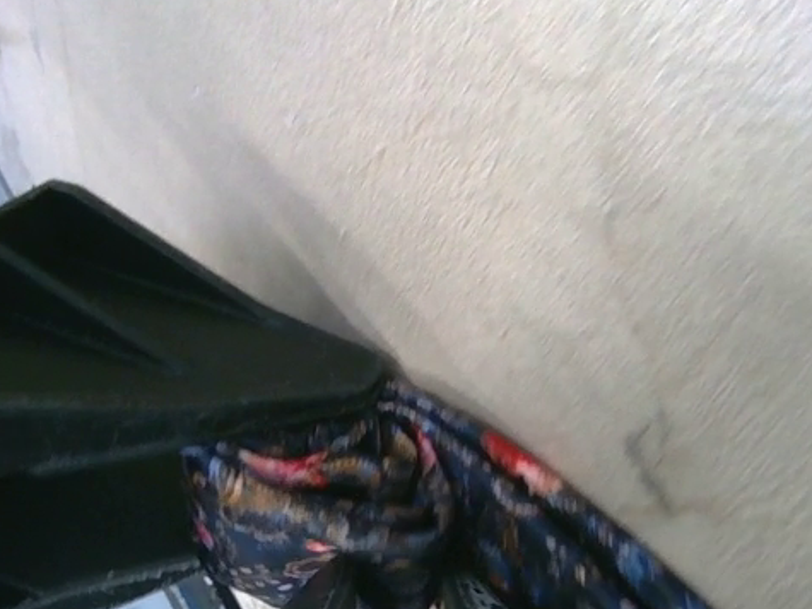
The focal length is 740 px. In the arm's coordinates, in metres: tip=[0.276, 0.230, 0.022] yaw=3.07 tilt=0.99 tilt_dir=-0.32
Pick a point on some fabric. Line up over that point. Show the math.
Fabric: at (402, 488)
Where the gripper would land: (396, 574)
Offset right in the picture: about 0.000 m
Offset up in the picture: about 0.020 m
Picture right, in the arm's axes = (cos(yaw), sin(yaw)) = (cos(3.07), sin(3.07)) = (-0.997, 0.072)
Picture up, in the arm's axes = (-sin(yaw), cos(yaw)) = (-0.072, -0.997)
Move = offset right * picture right + offset up * picture up = 0.000 * (-0.997, 0.072) + 0.020 * (-0.072, -0.997) = (-0.001, -0.020) m
Goal = tip + move = (0.276, 0.230) + (-0.001, -0.020) = (0.275, 0.210) m
Length of the move = sqrt((-0.001)^2 + (-0.020)^2) = 0.02002 m
Lined up already (within 0.02 m)? 0.02002 >= 0.02, so no
